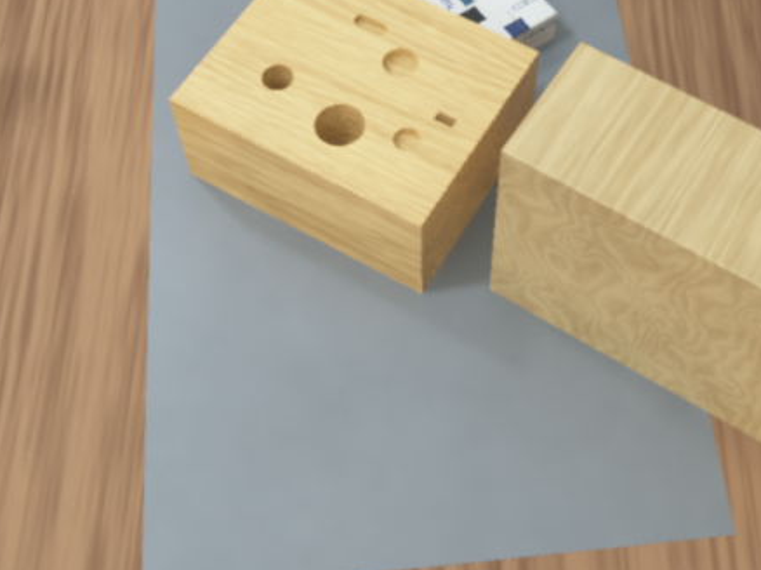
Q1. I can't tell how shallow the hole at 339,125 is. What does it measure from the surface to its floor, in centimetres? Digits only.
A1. 3

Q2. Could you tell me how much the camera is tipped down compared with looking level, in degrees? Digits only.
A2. 62

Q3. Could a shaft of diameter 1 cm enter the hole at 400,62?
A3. yes

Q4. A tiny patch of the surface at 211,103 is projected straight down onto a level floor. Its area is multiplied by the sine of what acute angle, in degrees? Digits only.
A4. 90

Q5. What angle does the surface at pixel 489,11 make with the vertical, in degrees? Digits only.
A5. 90

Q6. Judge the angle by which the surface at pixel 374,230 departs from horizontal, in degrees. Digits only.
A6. 90

